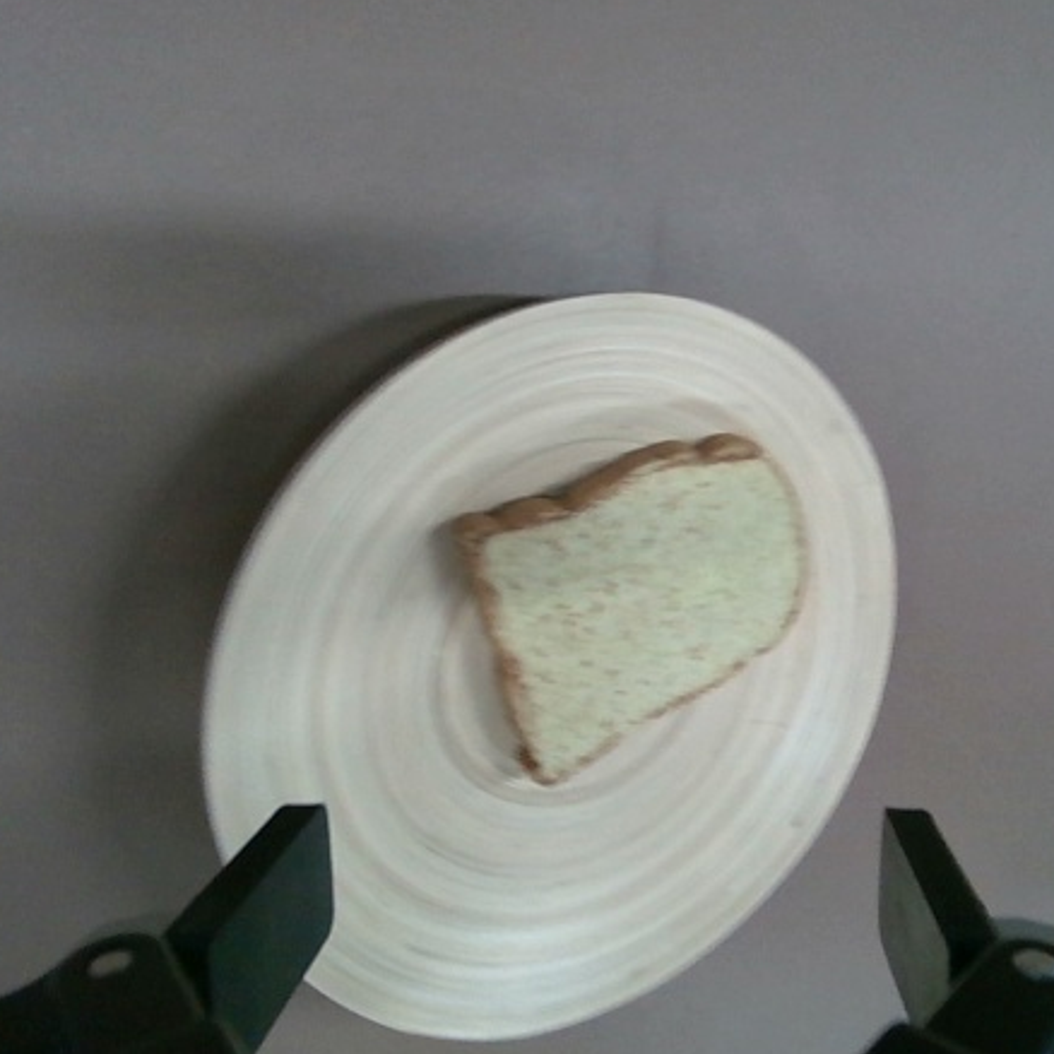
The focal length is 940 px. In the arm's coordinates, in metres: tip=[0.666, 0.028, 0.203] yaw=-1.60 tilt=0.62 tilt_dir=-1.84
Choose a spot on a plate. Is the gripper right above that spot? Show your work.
Plate: pixel (369, 646)
Where the gripper would land: (324, 604)
Error right in the picture ≈ 0.017 m
Error up in the picture ≈ -0.021 m
Picture right, in the arm's axes = (cos(yaw), sin(yaw)) = (cos(-1.60), sin(-1.60)) = (-0.029, -1.000)
Picture up, in the arm's axes = (-sin(yaw), cos(yaw)) = (1.000, -0.029)
Move = error right · picture right + error up · picture up = 0.017 · (-0.029, -1.000) + (-0.021) · (1.000, -0.029) = (-0.021, -0.016) m
New position = tip + move = (0.666, 0.028) + (-0.021, -0.016) = (0.645, 0.012) m
Distance to move = √((-0.021)² + (-0.016)²) = 0.026 m
Lined up (within 0.02 m)? 0.026 ≥ 0.02, so no
